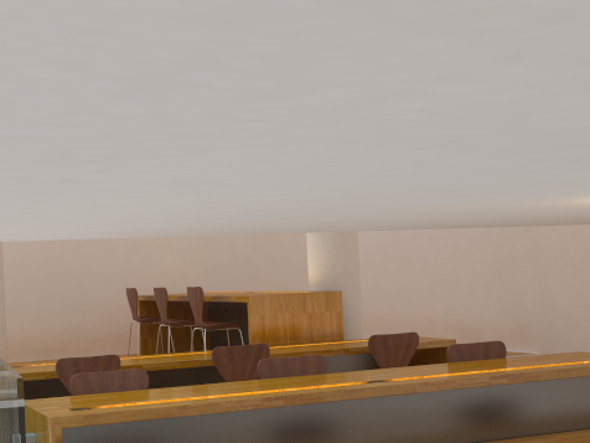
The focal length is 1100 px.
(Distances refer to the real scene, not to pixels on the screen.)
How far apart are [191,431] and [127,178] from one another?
365cm

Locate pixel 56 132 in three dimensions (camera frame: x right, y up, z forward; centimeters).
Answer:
(-16, 6, 75)

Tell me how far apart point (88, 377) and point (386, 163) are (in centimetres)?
450

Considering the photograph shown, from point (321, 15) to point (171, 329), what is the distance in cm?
1080

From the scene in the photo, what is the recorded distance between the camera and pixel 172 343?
1050 cm

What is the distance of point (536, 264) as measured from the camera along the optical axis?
907cm

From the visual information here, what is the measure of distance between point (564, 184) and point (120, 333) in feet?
33.7

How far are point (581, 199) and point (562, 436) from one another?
364 cm

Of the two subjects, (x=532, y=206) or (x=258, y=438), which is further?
(x=258, y=438)

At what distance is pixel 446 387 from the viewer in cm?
510

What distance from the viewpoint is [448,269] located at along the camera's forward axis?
1037 cm

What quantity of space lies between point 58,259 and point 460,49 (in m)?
11.0

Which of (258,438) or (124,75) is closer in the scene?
(124,75)

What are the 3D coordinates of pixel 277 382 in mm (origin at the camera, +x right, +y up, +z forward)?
(-87, -787, 5340)

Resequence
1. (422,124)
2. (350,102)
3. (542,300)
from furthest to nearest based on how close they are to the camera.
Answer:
(542,300) > (422,124) > (350,102)

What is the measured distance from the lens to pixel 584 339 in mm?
8501

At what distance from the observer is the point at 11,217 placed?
1.67 m

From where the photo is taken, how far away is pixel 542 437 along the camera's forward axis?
5216 mm

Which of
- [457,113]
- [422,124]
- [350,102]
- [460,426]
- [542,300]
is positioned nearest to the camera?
[350,102]

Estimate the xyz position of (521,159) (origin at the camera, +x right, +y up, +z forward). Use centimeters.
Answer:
(22, 6, 109)

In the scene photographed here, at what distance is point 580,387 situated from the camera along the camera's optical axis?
5.42 meters

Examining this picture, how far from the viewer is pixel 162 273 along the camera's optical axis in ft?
38.2

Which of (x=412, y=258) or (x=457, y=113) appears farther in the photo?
(x=412, y=258)
